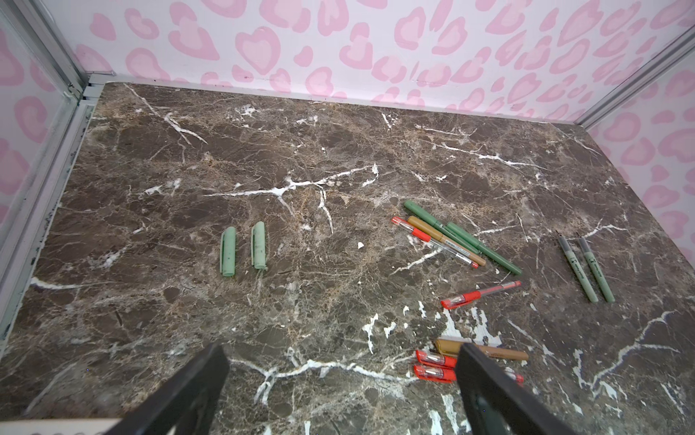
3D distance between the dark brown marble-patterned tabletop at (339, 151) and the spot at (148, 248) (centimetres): 30
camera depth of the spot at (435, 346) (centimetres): 32
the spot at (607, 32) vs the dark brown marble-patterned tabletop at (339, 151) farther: spot at (607, 32)
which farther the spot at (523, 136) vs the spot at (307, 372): spot at (523, 136)
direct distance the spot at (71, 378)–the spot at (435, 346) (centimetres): 38
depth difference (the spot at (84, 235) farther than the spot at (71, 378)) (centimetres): 6
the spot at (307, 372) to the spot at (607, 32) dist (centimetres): 82
